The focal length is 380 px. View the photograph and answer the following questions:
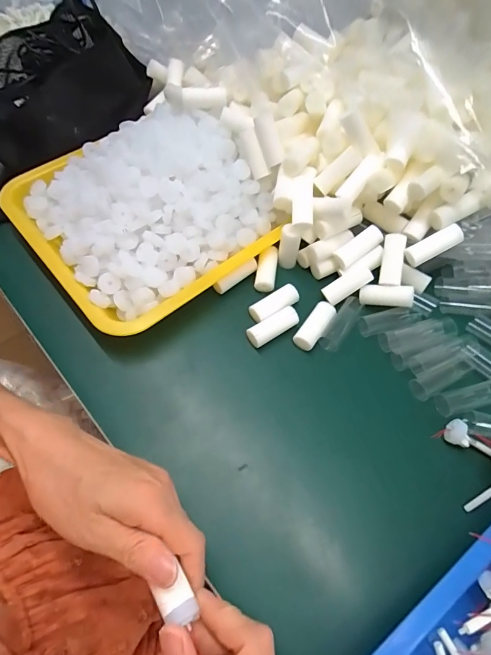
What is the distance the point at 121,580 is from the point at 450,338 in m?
0.406

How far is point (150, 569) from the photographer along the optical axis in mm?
215

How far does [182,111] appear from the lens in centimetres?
44.0

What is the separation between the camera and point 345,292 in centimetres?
39.1

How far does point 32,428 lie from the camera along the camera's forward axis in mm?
244

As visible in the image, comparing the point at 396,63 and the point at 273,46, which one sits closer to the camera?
the point at 396,63

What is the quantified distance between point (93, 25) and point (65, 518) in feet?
1.852

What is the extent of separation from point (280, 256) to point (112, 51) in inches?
13.50

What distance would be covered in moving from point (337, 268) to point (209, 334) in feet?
0.504

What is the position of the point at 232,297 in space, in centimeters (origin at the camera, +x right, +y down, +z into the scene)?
(-1.3, -3.1, 39.5)

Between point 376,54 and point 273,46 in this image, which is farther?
point 273,46

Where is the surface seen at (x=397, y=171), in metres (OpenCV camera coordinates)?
(0.147, -0.152, 0.371)

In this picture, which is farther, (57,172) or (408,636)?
(57,172)

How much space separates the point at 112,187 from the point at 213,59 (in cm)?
27.0

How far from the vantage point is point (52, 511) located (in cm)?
21.7

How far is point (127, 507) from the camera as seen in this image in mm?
224

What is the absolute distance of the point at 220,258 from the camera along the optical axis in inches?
15.51

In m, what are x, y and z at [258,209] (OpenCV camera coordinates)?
(0.014, -0.132, 0.425)

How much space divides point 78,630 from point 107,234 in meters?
0.352

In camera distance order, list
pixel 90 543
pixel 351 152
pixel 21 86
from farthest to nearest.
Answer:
1. pixel 21 86
2. pixel 351 152
3. pixel 90 543

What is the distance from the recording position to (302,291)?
396mm

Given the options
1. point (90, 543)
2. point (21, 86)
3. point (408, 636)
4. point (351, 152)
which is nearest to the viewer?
point (90, 543)

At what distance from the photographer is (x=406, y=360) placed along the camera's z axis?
0.351 metres
